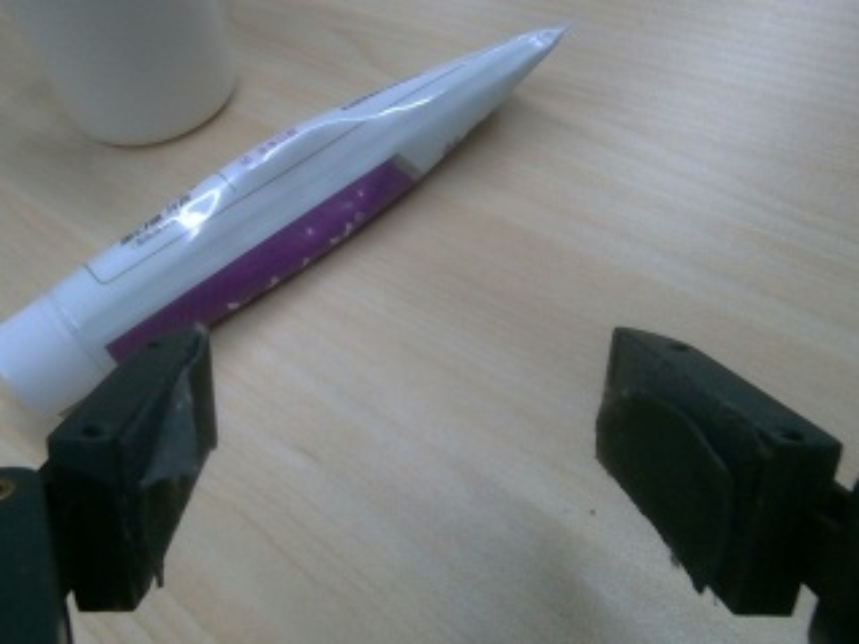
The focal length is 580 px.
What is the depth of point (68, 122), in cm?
24.5
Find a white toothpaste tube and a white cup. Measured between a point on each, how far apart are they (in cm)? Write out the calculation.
White toothpaste tube: at (285, 202), depth ≈ 16.6 cm
White cup: at (135, 55), depth ≈ 19.7 cm
Gap in the image plane ≈ 7.9 cm
Depth gap = 19.7 - 16.6 = 3.1 cm
Distance = √(gap in the image plane² + depth gap²) = √(7.9² + 3.1²) = 8.5 cm
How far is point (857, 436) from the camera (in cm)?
13.2
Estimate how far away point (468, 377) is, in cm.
15.2
